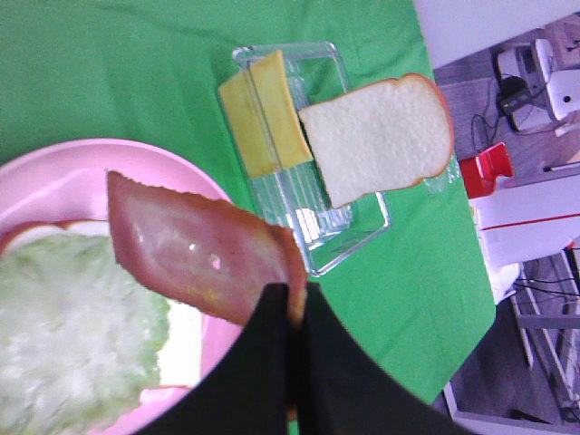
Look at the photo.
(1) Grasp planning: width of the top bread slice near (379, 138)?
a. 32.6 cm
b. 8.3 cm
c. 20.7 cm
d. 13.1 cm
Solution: d
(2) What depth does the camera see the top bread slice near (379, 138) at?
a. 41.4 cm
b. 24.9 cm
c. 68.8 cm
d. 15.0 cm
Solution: a
